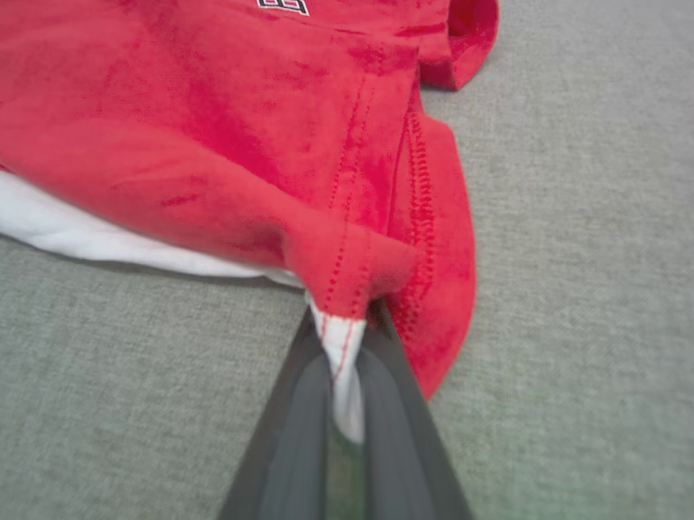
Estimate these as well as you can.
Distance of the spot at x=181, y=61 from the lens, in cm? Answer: 13.3 centimetres
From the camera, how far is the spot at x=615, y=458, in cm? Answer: 7.7 centimetres
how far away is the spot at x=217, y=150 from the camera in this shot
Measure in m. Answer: 0.124 metres
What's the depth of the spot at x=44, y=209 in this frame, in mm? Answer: 120 millimetres
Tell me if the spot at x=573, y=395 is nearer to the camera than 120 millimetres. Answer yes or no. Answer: Yes
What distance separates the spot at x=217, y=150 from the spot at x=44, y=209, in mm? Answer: 58 millimetres
